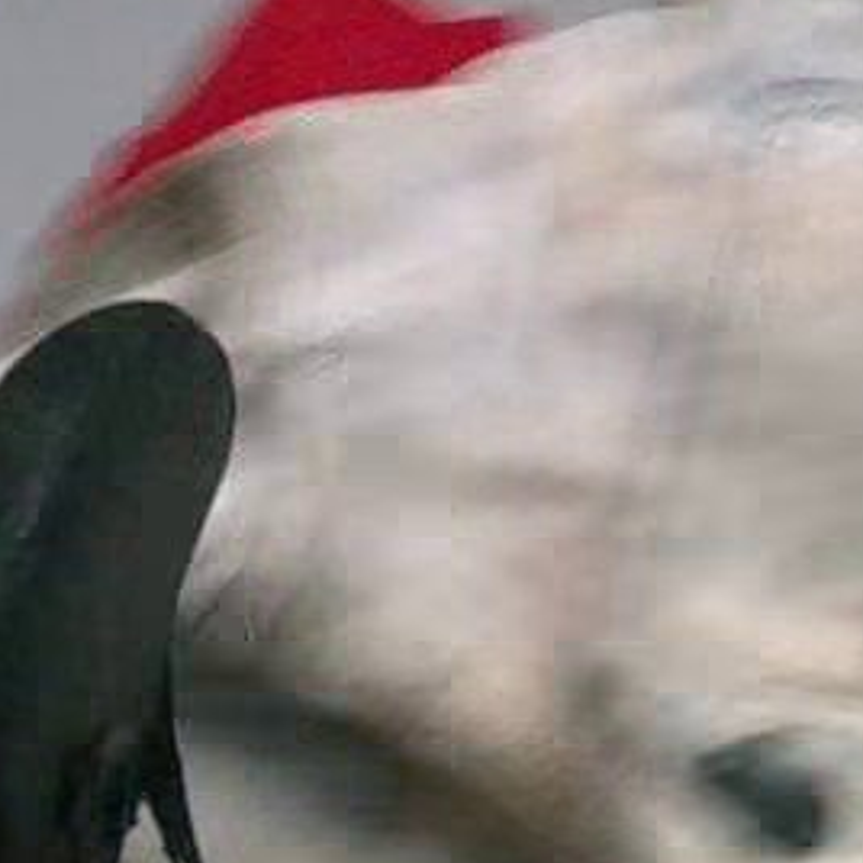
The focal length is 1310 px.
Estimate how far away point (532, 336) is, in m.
0.19
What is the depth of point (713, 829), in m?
0.15
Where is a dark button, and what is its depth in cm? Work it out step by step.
Position in the image: (768, 777)
Edges: (739, 812), (817, 773)
Size in the image = sqrt((817 - 739)^2 + (812 - 773)^2) = 87 px
Physical size: about 1.1 cm
Depth = focal length * physical size / size in the image = 1310 * 1.1 / 87 = 16.6 cm
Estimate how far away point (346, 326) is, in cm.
17.8
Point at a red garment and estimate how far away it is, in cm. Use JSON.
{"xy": [326, 30], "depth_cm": 41.6}
